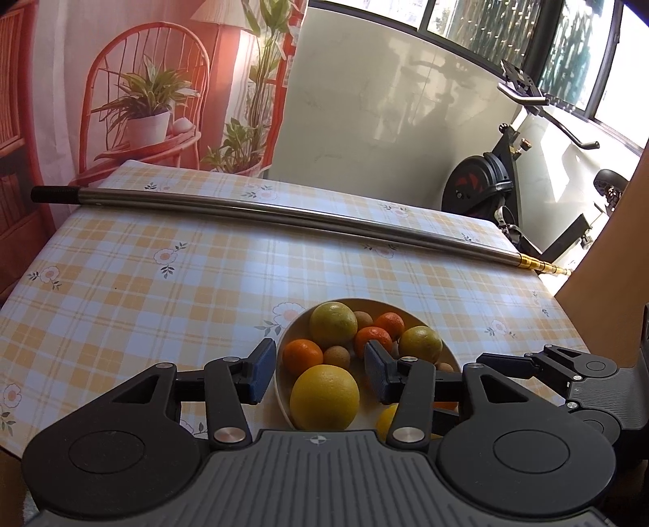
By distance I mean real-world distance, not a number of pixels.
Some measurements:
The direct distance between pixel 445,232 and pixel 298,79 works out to 4 feet.
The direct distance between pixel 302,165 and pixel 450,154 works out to 3 feet.
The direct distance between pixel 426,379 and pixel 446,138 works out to 6 feet.
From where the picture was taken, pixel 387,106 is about 4 feet away.
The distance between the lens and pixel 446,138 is 5 feet.
